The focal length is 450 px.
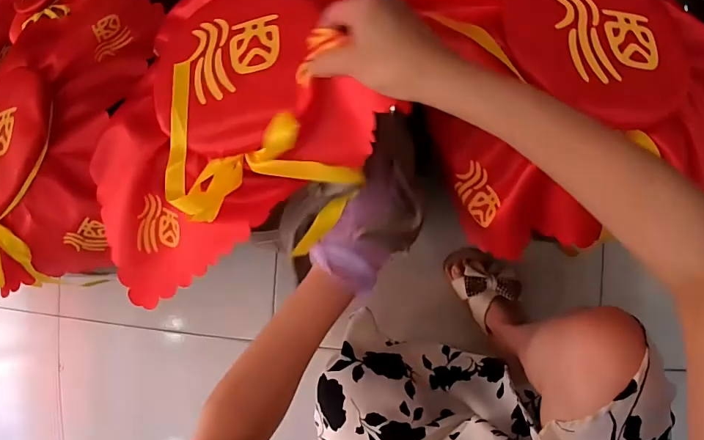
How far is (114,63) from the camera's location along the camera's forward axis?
1.704 feet

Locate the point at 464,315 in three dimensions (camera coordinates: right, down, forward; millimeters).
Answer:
(214, 177, 823)

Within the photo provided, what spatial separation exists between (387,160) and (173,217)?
23.6 cm

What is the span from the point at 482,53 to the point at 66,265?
551mm

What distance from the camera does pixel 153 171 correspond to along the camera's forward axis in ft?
1.50

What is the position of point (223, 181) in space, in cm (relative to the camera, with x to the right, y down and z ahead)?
(-12.1, -3.9, 41.8)

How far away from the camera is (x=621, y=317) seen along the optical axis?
0.31 metres

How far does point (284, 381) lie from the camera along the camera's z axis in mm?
381

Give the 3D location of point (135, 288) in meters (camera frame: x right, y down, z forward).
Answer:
(-0.242, 0.069, 0.457)

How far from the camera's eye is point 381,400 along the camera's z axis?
531 millimetres

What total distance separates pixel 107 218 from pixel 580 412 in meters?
0.50

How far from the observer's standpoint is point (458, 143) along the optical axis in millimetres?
431

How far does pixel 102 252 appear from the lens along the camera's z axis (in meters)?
0.52

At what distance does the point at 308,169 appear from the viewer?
1.315ft

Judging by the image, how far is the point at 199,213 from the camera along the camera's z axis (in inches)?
16.09
